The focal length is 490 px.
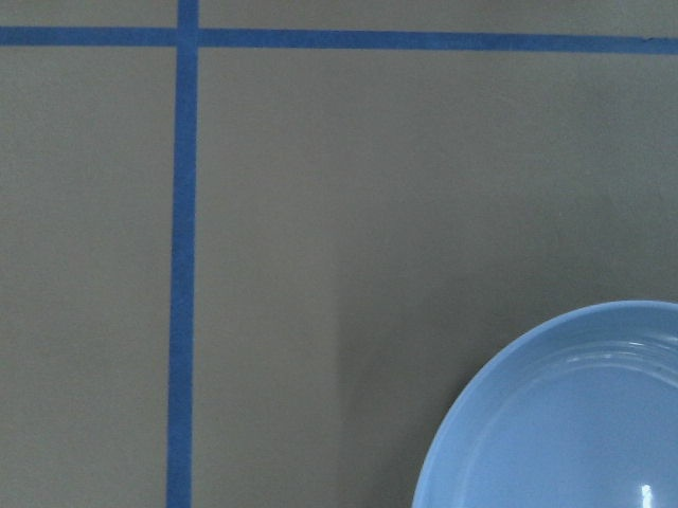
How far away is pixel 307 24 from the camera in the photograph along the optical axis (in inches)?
9.39

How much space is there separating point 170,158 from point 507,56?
0.171m

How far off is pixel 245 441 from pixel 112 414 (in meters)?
0.056

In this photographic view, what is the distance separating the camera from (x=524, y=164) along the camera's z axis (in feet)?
0.781

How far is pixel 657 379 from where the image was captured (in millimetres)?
220

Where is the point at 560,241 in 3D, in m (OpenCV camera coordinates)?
(0.105, -0.007, 0.234)

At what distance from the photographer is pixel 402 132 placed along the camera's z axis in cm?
23.5

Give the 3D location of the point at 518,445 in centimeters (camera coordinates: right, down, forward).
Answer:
(7.7, 8.1, 21.3)

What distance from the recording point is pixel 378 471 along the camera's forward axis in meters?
0.211

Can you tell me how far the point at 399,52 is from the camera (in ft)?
0.790

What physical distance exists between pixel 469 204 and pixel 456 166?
0.77 inches

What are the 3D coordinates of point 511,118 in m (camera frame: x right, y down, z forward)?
(0.084, -0.068, 0.241)

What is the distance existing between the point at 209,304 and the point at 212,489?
0.077 m

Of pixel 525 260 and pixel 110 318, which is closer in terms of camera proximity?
pixel 110 318

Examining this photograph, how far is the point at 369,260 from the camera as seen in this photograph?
0.224m

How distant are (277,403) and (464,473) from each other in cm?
8.5

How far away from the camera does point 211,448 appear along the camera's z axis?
0.206 m

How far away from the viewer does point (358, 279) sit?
0.730 feet

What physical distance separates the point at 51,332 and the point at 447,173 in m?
0.189

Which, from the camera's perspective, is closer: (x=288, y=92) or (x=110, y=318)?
(x=110, y=318)
